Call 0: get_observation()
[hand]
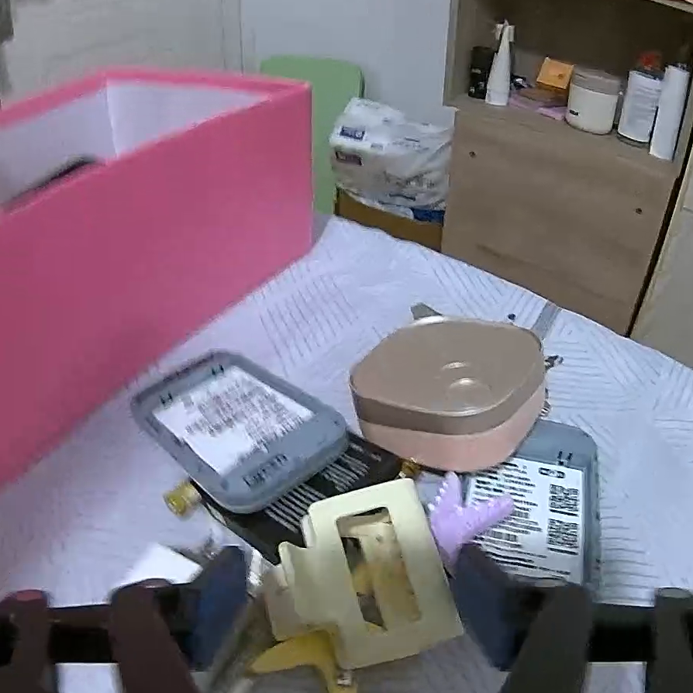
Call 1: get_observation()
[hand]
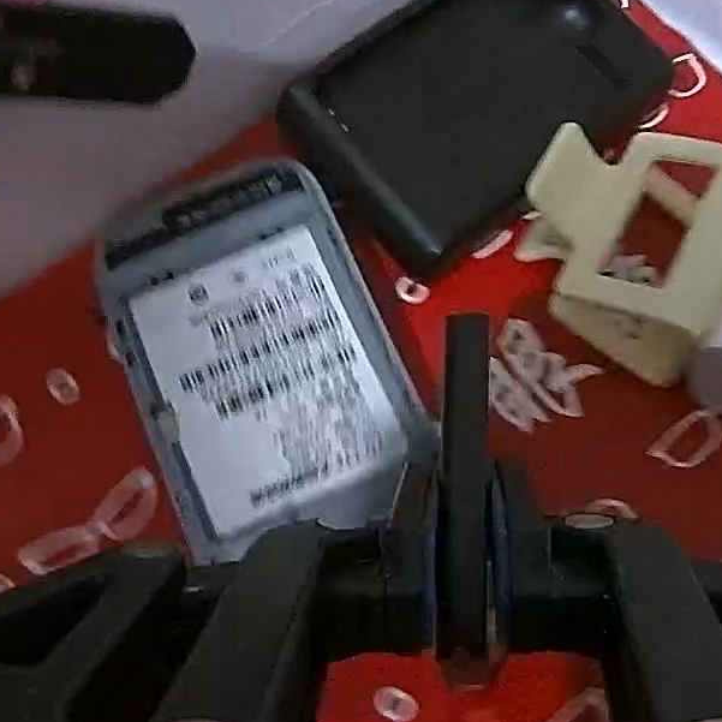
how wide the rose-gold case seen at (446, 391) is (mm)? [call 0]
79 mm
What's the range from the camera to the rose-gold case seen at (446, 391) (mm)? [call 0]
216 mm
